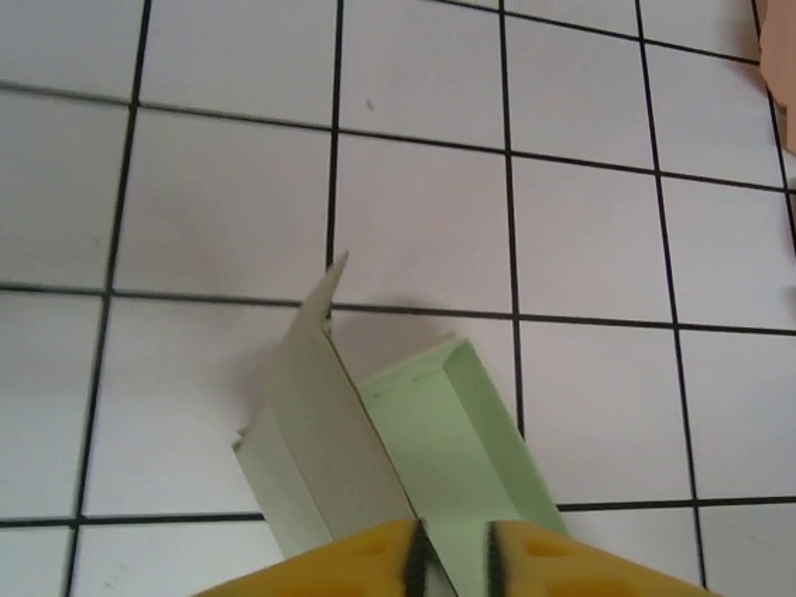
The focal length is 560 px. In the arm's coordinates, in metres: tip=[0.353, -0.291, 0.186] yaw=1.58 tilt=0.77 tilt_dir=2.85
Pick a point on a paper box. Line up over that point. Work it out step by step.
Paper box: pixel (469, 476)
Going straight down, the gripper lands at: (349, 511)
Error right in the image ≈ 0.058 m
Error up in the image ≈ 0.017 m
Image right, in the arm's axes = (cos(yaw), sin(yaw)) = (cos(1.58), sin(1.58)) = (-0.009, 1.000)
Image up, in the arm's axes = (-sin(yaw), cos(yaw)) = (-1.000, -0.009)
Move = error right × image right + error up × image up = 0.058 × (-0.009, 1.000) + 0.017 × (-1.000, -0.009) = (-0.018, 0.058) m
Goal = tip + move = (0.353, -0.291) + (-0.018, 0.058) = (0.335, -0.233) m
Distance to move = √((-0.018)² + 0.058²) = 0.061 m
Lined up to begin with (within 0.02 m)? 0.061 ≥ 0.02, so no
